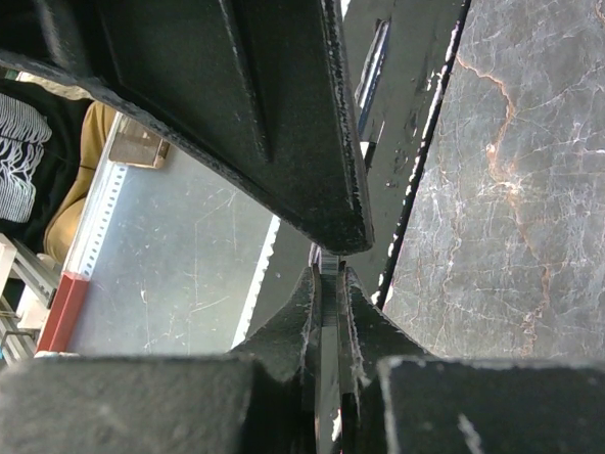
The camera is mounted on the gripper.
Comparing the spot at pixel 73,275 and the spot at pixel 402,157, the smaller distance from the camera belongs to the spot at pixel 402,157.
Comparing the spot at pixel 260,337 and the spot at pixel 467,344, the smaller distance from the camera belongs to the spot at pixel 260,337.
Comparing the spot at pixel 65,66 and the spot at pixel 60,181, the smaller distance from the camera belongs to the spot at pixel 65,66.
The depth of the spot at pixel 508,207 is 9 inches.
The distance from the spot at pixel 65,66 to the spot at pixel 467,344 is 9 inches.
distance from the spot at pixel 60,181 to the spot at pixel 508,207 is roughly 43 inches
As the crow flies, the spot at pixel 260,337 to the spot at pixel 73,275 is 24 inches.
